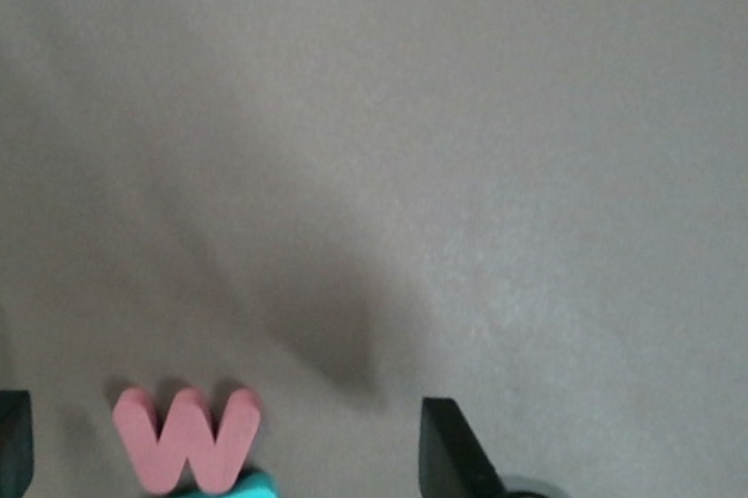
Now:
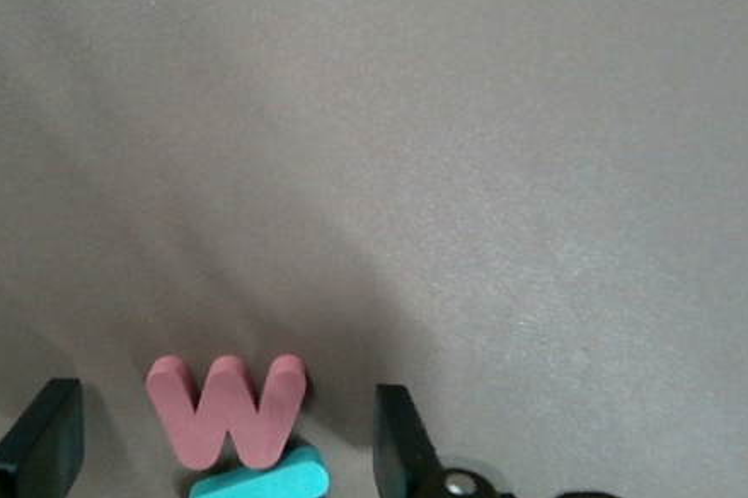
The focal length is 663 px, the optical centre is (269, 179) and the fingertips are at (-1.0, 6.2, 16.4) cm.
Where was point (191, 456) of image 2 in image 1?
[153, 480]
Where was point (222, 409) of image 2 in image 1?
[183, 439]
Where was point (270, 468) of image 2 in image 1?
[224, 493]
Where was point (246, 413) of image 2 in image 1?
[204, 444]
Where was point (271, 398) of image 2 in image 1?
[228, 430]
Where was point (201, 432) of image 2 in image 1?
[163, 459]
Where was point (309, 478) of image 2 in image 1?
out of view
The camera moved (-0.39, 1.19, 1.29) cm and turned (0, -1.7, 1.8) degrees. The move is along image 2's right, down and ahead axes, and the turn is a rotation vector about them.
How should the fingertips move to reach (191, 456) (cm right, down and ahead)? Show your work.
Same point in image 1: (153, 480)
Lens distortion: small
With the camera's turn undone = (153, 480) rotated by (0, 1.7, -1.8) degrees = (183, 482)
Disparity in y = 482 - 456 = 26 px
Pixels from centre = 482 - 179 = 303 px
Depth = (focal length · move down - pixels from centre · move ahead) / disparity = (663 · 1.19 - 303 · 1.29) / 26 = (788.97 - 390.87) / 26 = 398.1 / 26 = 15.3 cm
Right of the camera = (x - centre x) · depth / focal length = (191 - 269) · 15.3 / 663 = -1.8 cm
Down from the camera = (y - centre y) · depth / focal length = (456 - 179) · 15.3 / 663 = 6.4 cm
Offset = (right, down, depth) - fingertips = (-1.8, 6.4, 15.3) - (-1.0, 6.2, 16.4) = (-0.8, 0.2, -1.1) cm
Between the fingers? yes
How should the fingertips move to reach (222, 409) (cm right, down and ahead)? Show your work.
Same point in image 1: (183, 439)
Lens distortion: small
With the camera's turn undone = (183, 439) rotated by (0, 1.7, -1.8) degrees = (211, 440)
Disparity in y = 440 - 409 = 31 px
Pixels from centre = 440 - 179 = 261 px
Depth = (focal length · move down - pixels from centre · move ahead) / disparity = (663 · 1.19 - 261 · 1.29) / 31 = (788.97 - 336.69) / 31 = 452.28 / 31 = 14.6 cm
Right of the camera = (x - centre x) · depth / focal length = (222 - 269) · 14.6 / 663 = -1.0 cm
Down from the camera = (y - centre y) · depth / focal length = (409 - 179) · 14.6 / 663 = 5.1 cm
Offset = (right, down, depth) - fingertips = (-1.0, 5.1, 14.6) - (-1.0, 6.2, 16.4) = (0.0, -1.1, -1.8) cm
Between the fingers? maybe
